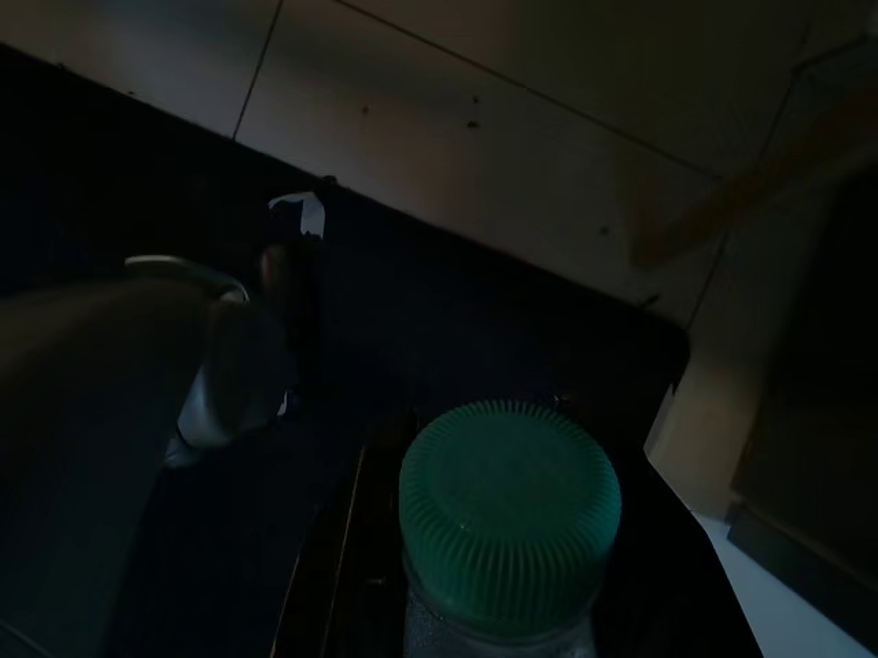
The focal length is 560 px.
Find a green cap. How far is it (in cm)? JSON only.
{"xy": [508, 516], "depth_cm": 6.3}
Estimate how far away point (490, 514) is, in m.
0.063
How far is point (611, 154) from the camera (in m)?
0.623
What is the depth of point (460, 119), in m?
0.610
